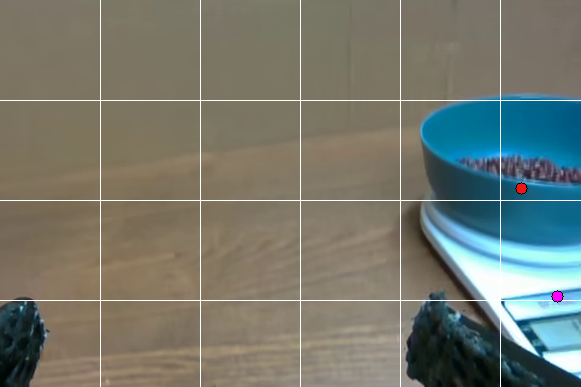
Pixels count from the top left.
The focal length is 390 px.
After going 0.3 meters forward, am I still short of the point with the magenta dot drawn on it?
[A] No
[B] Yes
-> [A]
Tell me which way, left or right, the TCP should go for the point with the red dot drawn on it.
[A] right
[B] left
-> [A]
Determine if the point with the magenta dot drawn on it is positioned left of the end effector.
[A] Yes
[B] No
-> [B]
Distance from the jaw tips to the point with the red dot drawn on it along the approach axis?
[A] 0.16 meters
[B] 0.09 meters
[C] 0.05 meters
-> [A]
